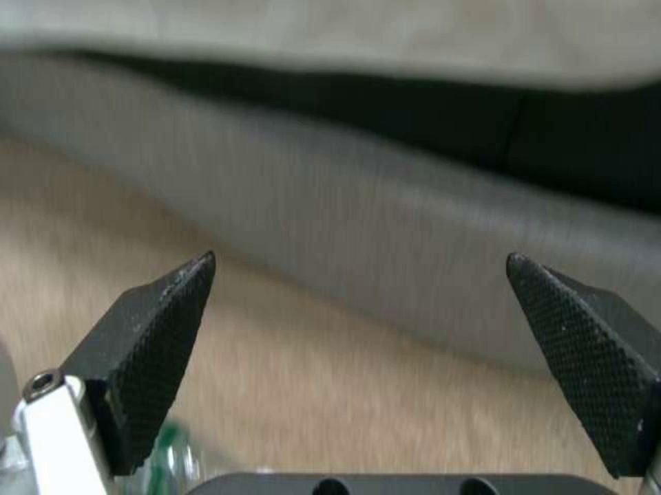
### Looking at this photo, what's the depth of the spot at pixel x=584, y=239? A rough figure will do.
31 cm

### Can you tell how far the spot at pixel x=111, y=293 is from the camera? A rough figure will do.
46 cm

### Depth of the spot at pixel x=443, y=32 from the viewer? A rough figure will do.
23 cm

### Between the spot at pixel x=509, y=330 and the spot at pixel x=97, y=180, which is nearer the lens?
the spot at pixel x=509, y=330

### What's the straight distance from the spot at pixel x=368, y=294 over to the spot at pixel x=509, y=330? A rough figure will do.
17 cm

